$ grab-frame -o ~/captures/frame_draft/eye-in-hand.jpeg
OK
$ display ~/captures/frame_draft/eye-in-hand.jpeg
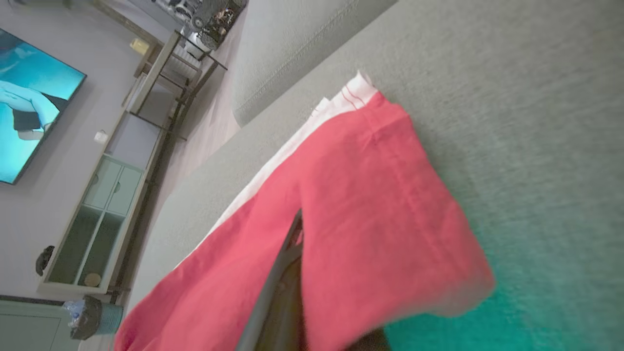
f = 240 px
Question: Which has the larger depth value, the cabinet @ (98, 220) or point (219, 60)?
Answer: Point (219, 60).

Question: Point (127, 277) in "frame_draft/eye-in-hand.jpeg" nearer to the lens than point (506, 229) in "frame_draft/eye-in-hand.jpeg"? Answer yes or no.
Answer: No.

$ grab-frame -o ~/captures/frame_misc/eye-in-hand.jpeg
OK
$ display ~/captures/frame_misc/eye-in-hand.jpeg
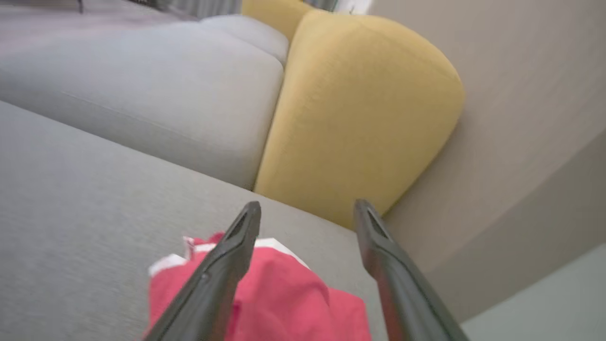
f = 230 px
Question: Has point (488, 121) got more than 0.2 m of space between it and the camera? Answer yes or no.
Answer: Yes.

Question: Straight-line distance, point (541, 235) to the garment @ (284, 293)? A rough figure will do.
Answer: Roughly 0.4 m.

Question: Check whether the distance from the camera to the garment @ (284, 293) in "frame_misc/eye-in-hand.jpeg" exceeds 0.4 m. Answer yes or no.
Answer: No.

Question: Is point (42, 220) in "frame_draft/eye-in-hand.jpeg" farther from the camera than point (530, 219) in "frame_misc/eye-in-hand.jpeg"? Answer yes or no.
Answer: Yes.

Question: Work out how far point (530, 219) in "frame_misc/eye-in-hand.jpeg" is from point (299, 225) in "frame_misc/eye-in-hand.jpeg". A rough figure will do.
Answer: Roughly 0.4 m.

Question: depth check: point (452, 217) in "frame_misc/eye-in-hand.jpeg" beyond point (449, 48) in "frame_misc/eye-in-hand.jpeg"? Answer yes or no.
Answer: No.

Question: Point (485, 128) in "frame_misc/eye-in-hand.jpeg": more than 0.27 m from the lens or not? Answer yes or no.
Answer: Yes.

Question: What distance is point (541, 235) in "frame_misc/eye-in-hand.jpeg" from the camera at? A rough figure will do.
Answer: Roughly 0.4 m.

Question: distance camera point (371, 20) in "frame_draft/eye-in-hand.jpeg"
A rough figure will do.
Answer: Roughly 0.3 m.

